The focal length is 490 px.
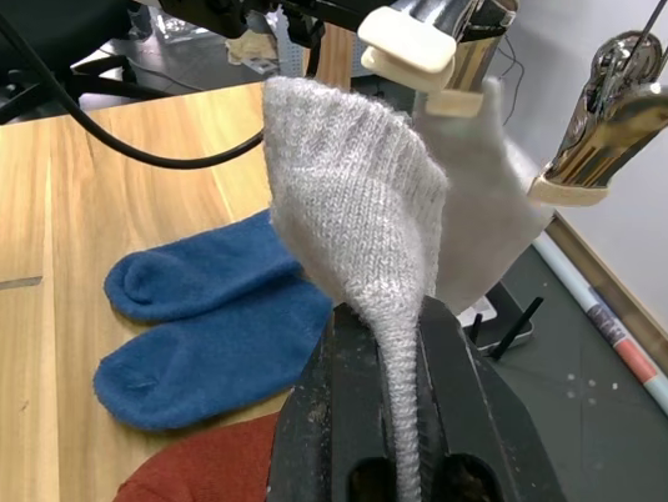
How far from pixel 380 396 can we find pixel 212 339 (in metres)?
0.292

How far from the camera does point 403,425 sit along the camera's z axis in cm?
6.4

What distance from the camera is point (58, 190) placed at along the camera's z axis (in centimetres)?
46.3

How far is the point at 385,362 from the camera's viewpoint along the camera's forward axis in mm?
69

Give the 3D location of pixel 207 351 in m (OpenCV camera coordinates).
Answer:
(-0.085, 0.068, 0.330)

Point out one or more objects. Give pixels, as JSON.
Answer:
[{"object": "cream-tipped clip", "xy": [406, 39]}]

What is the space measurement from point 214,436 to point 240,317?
8.7cm

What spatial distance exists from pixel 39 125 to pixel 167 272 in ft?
0.966

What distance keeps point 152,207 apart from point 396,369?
428 millimetres

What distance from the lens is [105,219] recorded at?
17.35 inches

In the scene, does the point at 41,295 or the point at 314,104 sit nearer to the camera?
the point at 314,104

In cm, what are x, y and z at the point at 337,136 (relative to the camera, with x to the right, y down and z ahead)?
(0.1, -2.0, 8.7)

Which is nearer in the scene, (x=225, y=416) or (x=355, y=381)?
(x=355, y=381)

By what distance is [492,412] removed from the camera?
61 millimetres

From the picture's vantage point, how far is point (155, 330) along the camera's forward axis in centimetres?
34.0

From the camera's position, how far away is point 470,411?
0.061 metres

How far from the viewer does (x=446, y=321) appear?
0.075 m
